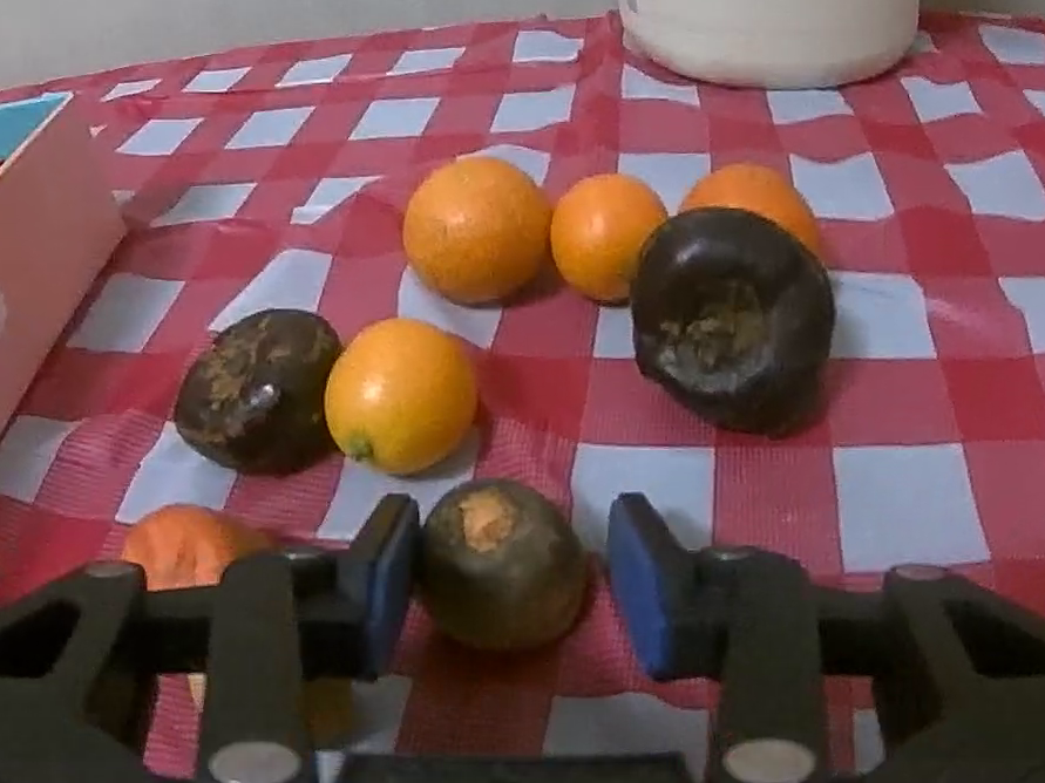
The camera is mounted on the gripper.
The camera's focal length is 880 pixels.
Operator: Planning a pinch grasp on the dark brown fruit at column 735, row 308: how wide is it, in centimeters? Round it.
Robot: 4 centimeters
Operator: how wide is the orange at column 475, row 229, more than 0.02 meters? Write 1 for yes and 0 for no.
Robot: 1
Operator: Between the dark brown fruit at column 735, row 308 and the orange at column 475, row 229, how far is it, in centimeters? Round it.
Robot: 7 centimeters
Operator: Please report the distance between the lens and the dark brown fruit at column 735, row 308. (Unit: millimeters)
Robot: 176 millimeters
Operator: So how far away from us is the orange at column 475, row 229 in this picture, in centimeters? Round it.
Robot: 22 centimeters
